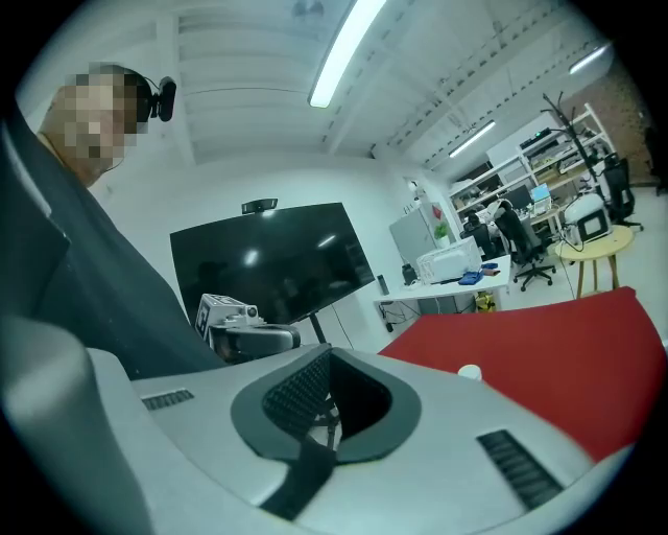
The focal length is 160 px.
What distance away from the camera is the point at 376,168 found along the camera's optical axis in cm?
228.7

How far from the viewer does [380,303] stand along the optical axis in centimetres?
157.7

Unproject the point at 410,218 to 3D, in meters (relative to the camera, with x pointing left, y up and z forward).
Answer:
(-0.916, 0.562, 1.699)

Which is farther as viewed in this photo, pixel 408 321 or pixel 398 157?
pixel 398 157

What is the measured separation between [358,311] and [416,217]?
4.031 ft

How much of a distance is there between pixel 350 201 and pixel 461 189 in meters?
3.102

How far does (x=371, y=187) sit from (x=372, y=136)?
35.86 inches

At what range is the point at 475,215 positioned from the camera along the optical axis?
7.080 feet

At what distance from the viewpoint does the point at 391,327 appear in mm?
1678

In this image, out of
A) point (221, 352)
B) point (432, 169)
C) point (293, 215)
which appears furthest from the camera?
point (432, 169)

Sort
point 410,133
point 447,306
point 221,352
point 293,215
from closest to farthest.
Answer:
1. point 221,352
2. point 293,215
3. point 447,306
4. point 410,133

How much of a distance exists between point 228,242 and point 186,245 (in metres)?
0.255

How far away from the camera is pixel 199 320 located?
21.8 centimetres

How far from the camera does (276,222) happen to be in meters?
0.995

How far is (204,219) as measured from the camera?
114.9cm

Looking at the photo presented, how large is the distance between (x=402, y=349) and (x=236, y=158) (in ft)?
7.381

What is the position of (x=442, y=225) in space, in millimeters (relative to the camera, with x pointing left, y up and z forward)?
(-916, 349, 1145)

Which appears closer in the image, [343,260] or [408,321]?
[343,260]

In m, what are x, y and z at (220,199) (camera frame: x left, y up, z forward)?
(1.060, 0.644, 1.251)

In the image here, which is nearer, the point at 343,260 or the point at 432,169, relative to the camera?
the point at 343,260

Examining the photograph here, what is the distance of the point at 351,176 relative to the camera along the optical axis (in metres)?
2.004

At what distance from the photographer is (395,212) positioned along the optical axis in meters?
2.179

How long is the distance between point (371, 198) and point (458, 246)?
4.598 feet
